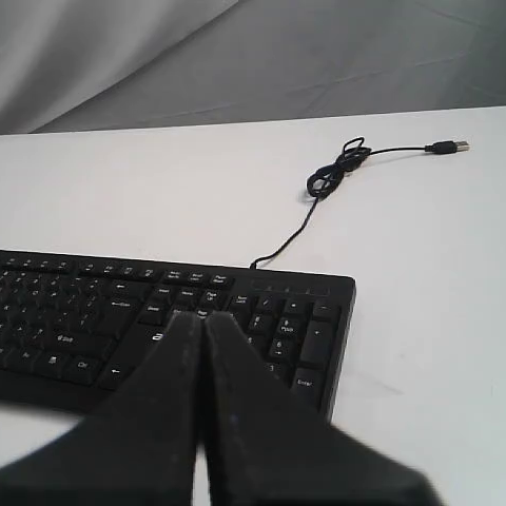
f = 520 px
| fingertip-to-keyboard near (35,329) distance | 11.7 in |
